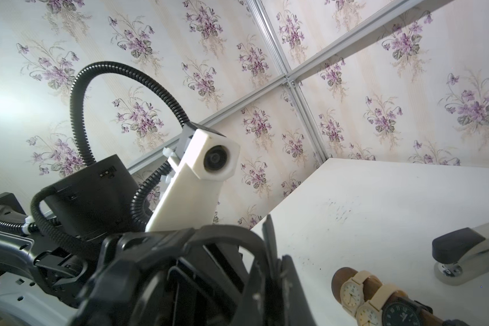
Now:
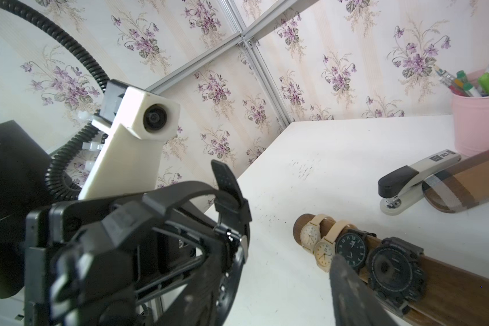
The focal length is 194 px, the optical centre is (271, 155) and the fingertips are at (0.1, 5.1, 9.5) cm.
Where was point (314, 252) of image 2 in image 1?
[356, 316]
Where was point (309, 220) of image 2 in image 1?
[351, 277]
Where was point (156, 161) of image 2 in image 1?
[213, 199]
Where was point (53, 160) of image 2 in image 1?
[139, 189]
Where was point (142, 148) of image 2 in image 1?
[201, 187]
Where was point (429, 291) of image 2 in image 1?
out of view
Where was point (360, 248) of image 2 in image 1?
[413, 324]
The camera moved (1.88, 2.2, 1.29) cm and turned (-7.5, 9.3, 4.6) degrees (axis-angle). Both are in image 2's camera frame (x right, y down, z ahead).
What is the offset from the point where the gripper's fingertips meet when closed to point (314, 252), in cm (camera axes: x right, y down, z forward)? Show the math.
Match in image 1: (356, 316)
Lens distortion: small, but non-square pixels can throw off triangulation
Depth by eye ≈ 27.3 cm
Right of the camera ≈ 6.0 cm
Down from the camera ≈ 12.7 cm
Offset = (right, down, depth) − fingertips = (6.0, 12.7, 27.3) − (0.1, 5.1, 9.5) = (5.9, 7.6, 17.8) cm
Would the fingertips close on that exact spot? no
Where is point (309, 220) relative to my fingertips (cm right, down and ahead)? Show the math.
Match in image 1: (351, 277)
Lens distortion: small, but non-square pixels can throw off triangulation
Depth by eye ≈ 30.4 cm
Right of the camera ≈ 5.9 cm
Down from the camera ≈ 9.6 cm
Offset = (right, down, depth) − fingertips = (5.9, 9.6, 30.4) − (0.1, 5.1, 9.5) = (5.8, 4.5, 20.9) cm
Would the fingertips close on that exact spot? no
